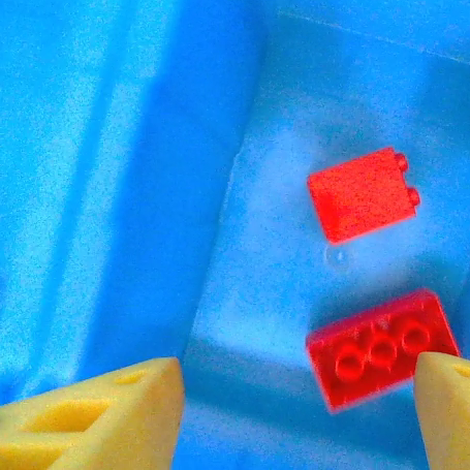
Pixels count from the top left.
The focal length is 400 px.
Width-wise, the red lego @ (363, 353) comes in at 34 mm.
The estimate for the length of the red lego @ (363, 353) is 64 mm.
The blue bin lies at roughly 104 mm from the camera.
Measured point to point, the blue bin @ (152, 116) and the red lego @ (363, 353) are 136 mm apart.
